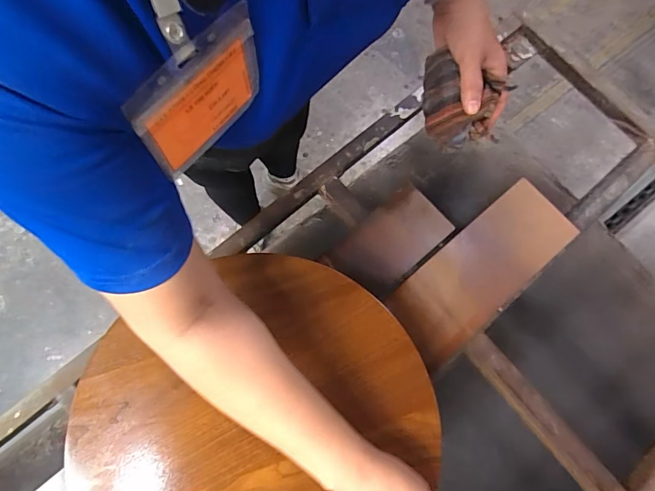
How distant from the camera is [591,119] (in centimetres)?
161.7

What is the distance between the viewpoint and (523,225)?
67.0cm

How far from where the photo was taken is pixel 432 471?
459mm

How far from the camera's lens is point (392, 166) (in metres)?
1.041

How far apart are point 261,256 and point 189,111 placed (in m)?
0.265

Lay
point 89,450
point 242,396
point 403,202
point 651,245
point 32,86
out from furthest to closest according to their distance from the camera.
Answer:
point 651,245
point 403,202
point 89,450
point 242,396
point 32,86

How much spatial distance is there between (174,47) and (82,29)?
52mm

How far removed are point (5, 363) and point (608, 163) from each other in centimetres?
213.1

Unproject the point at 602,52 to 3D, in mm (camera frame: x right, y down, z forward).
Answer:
(1072, -757, 1747)

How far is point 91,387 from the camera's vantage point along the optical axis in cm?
45.0

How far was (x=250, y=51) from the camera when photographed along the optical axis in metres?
0.282

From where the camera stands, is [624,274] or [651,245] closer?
[624,274]

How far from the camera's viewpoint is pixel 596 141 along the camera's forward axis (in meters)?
1.622

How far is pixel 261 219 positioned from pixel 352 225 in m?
0.145

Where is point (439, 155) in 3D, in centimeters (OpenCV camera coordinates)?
(28.0, -22.8, 108.8)

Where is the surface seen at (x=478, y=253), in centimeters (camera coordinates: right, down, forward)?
(22.7, 1.2, 65.4)

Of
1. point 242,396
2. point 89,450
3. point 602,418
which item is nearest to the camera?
point 242,396

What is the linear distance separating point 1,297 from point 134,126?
1.404 meters

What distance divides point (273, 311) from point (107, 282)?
0.226m

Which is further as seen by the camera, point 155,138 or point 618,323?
point 618,323

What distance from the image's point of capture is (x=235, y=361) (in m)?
0.363

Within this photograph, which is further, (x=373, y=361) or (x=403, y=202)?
(x=403, y=202)

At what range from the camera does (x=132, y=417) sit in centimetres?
44.7
